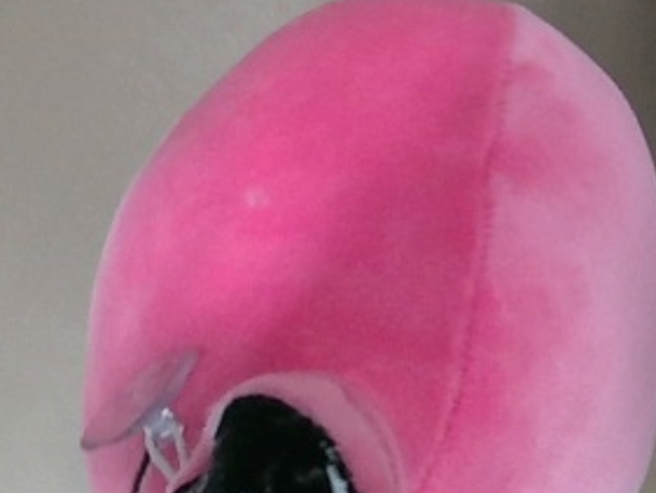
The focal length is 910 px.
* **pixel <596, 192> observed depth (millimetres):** 158
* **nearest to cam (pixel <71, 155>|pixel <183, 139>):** pixel <183, 139>
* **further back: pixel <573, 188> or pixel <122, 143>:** pixel <122, 143>
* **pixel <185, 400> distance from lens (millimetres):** 155
